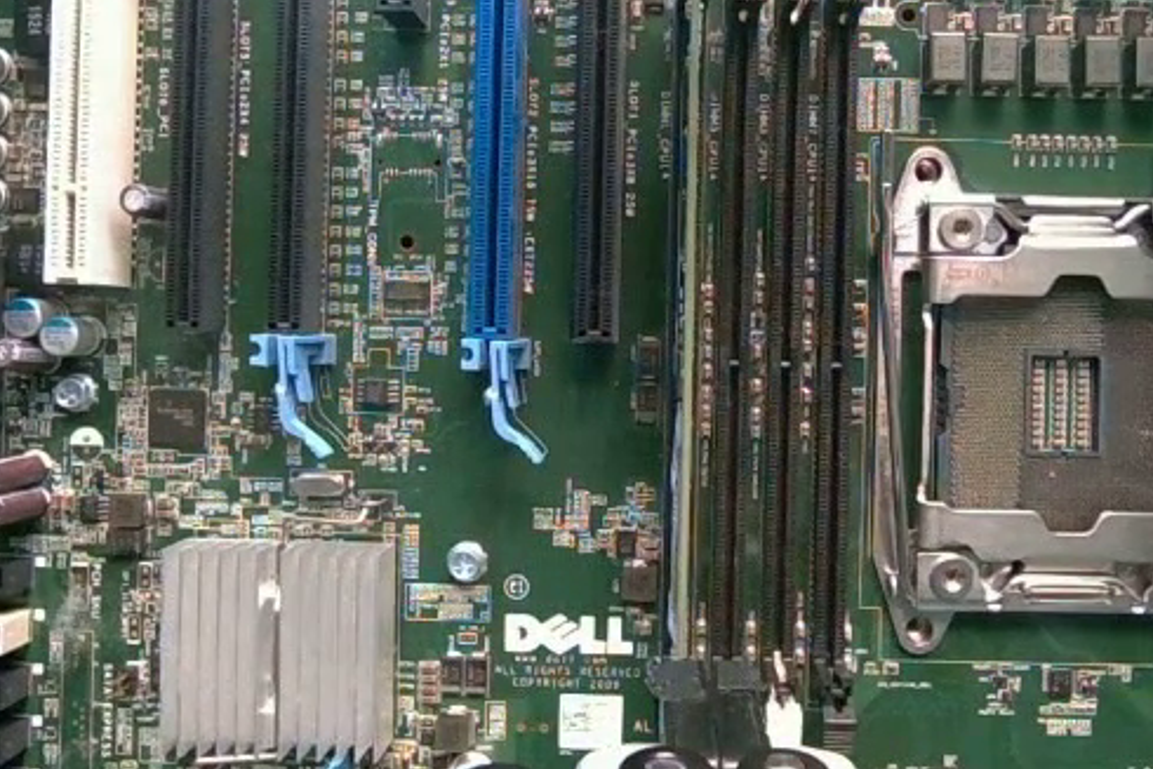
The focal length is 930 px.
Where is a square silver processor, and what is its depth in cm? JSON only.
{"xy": [1078, 445], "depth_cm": 18.8}
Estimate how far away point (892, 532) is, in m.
0.188
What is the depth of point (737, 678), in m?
0.183
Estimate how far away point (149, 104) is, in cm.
19.2
